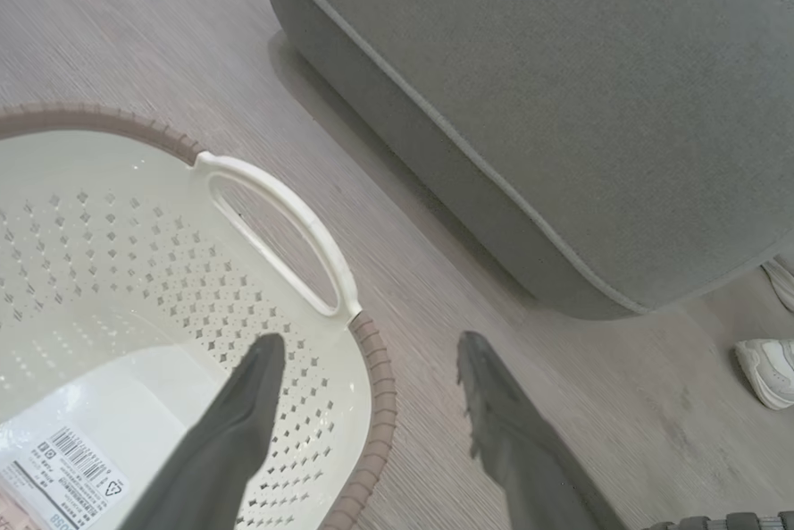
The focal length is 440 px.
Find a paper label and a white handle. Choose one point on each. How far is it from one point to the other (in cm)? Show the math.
Paper label: pixel (7, 528), depth ≈ 22.6 cm
White handle: pixel (213, 169), depth ≈ 22.3 cm
Difference in the image plane ≈ 22.4 cm
Depth difference = 22.6 - 22.3 = 0.3 cm
Straight-line distance = sqrt(difference in the image plane^2 + depth difference^2) = sqrt(22.4^2 + 0.3^2) = 22.4 cm
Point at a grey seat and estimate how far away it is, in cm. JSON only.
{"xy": [639, 126], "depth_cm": 32.4}
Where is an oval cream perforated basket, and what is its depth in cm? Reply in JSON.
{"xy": [51, 285], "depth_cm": 25.9}
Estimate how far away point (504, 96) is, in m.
0.372
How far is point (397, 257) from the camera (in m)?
0.474
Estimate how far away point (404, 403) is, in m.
0.391
